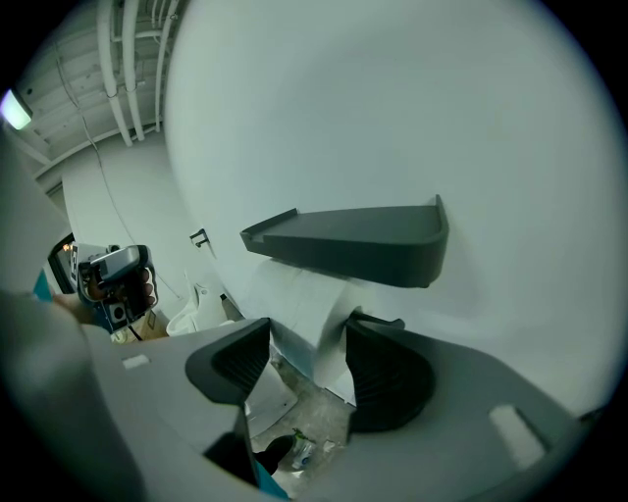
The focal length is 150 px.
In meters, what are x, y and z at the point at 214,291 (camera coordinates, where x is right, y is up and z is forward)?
(-0.942, -0.427, 1.244)

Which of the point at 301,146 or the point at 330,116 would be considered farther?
the point at 301,146

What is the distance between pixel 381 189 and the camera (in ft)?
0.428

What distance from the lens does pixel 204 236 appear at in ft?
2.945

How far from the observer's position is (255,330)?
0.073 meters

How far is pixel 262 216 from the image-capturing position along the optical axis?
295mm

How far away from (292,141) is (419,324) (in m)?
0.298

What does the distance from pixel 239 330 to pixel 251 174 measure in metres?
0.275

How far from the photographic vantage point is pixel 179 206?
1392mm

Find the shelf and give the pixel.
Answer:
[353, 240]

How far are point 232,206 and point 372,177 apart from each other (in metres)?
0.381

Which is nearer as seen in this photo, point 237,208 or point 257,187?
point 257,187

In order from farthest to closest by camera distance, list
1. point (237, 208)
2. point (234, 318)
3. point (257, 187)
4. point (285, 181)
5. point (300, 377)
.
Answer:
point (234, 318) > point (300, 377) > point (237, 208) > point (257, 187) > point (285, 181)

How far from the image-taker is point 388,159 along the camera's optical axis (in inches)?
4.45

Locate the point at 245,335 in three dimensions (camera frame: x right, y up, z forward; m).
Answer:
(-0.033, -0.045, 0.064)

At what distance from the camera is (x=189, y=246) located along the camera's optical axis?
1511mm

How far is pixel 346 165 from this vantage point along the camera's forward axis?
0.141m

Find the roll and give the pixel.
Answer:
[295, 289]

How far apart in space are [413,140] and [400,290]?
163mm
